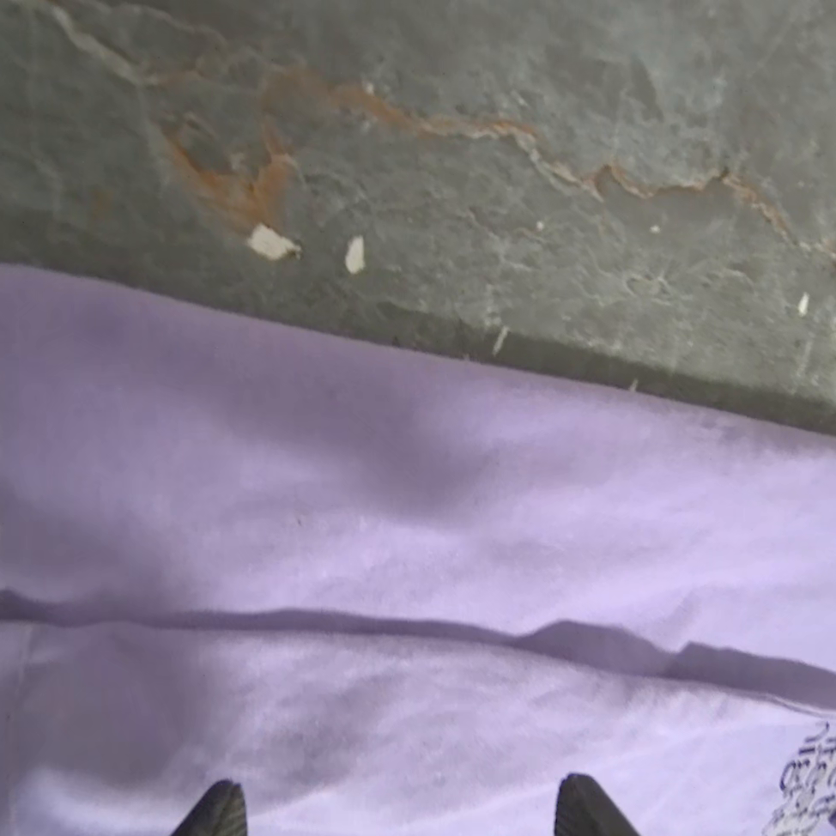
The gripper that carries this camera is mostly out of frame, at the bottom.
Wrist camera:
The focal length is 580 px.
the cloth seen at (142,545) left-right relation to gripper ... left
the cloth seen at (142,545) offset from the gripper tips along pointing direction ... 2 centimeters
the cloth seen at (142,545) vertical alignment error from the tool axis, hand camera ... up by 4 centimeters
